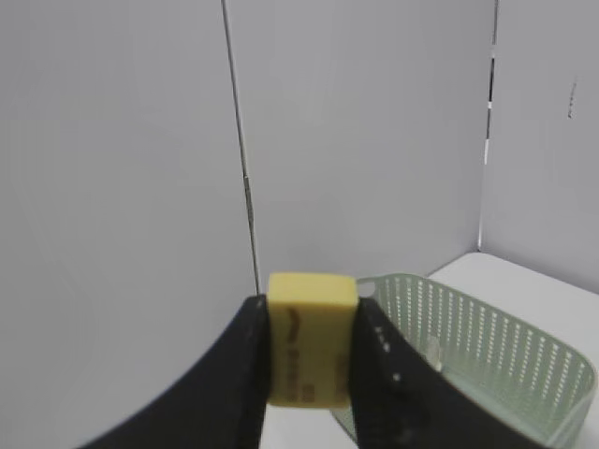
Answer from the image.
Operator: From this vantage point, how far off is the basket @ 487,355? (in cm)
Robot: 43.0 cm.
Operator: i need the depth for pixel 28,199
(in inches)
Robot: 12.0 in.
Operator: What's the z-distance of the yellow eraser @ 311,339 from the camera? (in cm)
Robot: 10.7 cm.
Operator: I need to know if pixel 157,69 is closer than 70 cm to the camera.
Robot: Yes.
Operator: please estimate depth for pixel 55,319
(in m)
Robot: 0.334 m.
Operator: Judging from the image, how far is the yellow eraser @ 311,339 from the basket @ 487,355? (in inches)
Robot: 15.0 in.
